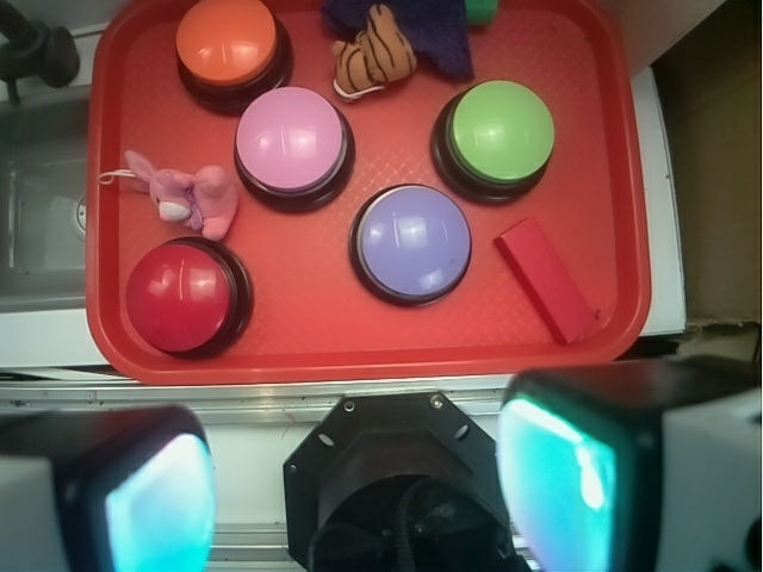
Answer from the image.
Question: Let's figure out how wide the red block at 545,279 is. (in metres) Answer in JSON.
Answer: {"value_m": 0.034}

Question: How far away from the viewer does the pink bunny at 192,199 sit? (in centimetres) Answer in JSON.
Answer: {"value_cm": 25.9}

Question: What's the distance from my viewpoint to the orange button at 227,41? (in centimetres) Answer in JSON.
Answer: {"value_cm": 25.5}

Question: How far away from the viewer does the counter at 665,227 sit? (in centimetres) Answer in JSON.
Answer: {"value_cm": 29.8}

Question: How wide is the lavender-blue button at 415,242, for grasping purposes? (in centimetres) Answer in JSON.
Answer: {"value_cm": 8.0}

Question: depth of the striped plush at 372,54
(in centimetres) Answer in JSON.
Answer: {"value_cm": 25.5}

